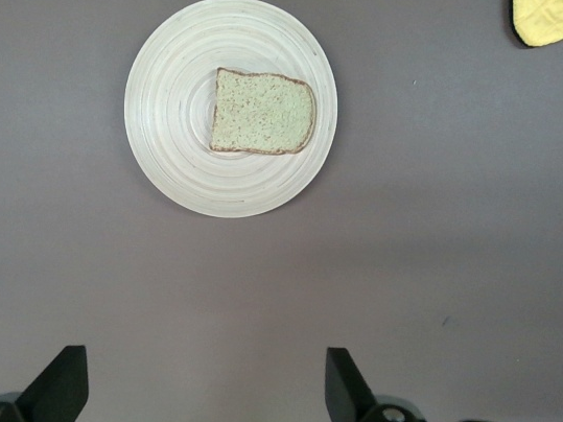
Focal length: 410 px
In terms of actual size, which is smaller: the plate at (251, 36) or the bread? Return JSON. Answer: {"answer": "bread"}
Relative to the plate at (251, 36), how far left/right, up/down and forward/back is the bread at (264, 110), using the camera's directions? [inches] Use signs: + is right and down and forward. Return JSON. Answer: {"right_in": 0.8, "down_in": 4.0, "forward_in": 0.3}
